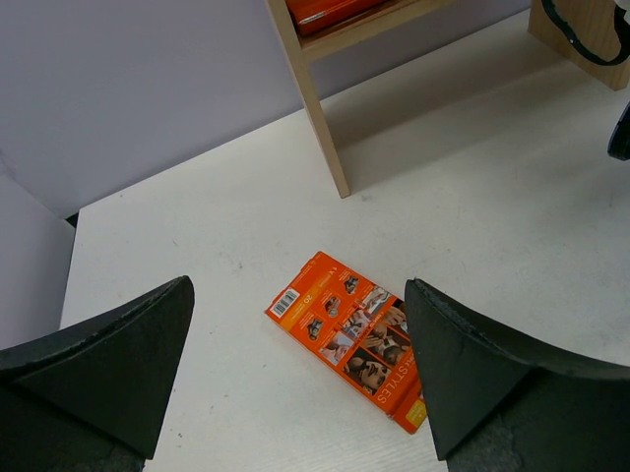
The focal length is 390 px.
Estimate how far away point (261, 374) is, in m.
0.422
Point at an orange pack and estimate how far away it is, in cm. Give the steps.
Location: (346, 319)
Endpoints: (338, 374), (399, 300)
Span in the image = √((399 − 338)² + (374 − 300)²) = 96 px
Physical span ≈ 9.7 cm
Depth = focal length × physical span / span in the image = 390 × 9.7 / 96 = 39.4 cm
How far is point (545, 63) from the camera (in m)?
0.570
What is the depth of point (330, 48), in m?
0.378
